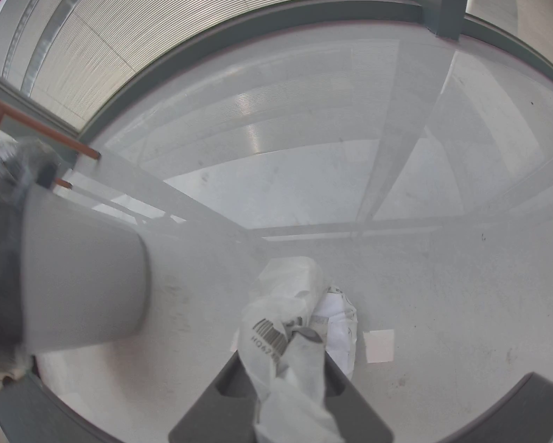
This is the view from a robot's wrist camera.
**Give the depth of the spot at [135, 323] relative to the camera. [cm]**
The depth is 19.1 cm.

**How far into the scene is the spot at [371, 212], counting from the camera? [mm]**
It's about 161 mm away.

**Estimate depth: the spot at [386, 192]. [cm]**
It's about 16.2 cm away.

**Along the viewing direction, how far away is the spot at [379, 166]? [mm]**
Around 171 mm.

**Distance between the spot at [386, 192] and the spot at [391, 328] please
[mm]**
128 mm or so.

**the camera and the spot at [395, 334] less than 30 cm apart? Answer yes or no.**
yes

